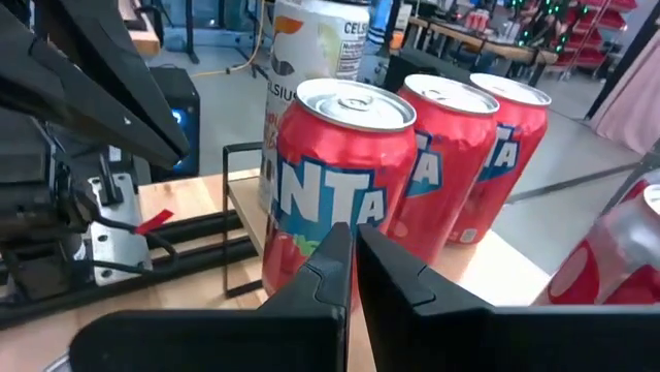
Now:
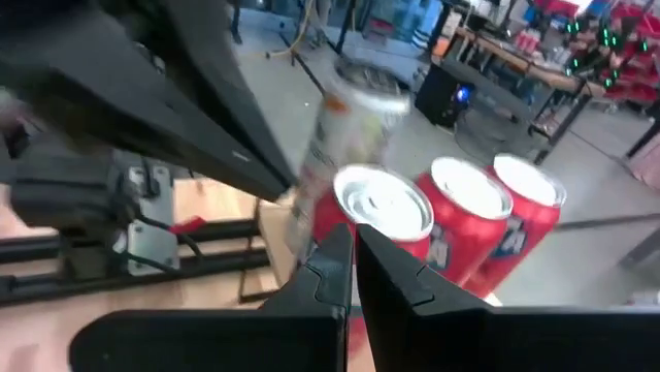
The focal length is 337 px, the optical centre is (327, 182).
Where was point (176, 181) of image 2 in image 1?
[141, 186]
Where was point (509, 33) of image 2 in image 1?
[460, 16]
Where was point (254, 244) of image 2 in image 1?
[232, 236]
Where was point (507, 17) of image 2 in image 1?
[455, 2]
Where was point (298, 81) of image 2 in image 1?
[262, 91]
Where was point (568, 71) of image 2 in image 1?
[521, 43]
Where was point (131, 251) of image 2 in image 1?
[95, 258]
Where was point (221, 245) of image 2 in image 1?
[196, 242]
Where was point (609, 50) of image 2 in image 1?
[554, 18]
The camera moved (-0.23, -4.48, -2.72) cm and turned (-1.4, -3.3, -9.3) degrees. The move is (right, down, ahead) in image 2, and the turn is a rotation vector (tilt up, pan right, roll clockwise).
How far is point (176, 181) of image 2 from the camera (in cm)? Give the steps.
Same point in image 1: (141, 186)
Lens distortion: small
With the camera's turn undone = (141, 186) rotated by (1.4, 3.3, 9.3) degrees = (168, 150)
Shift in y = 150 - 181 = -31 px
Pixels from centre = 150 - 182 = -32 px
Depth = (focal length * move down - pixels from centre * move ahead) / shift = (337 * (-4.48) - (-32) * (-2.72)) / (-31) = (-1509.76 - 87.04) / (-31) = -1596.8 / (-31) = 51.5 cm
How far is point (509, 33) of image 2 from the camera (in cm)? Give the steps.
Same point in image 1: (460, 16)
Lens distortion: small
With the camera's turn undone = (460, 16) rotated by (1.4, 3.3, 9.3) degrees = (512, 27)
Shift in y = 27 - 33 = -6 px, too small to triangulate
Depth: about 297.4 cm
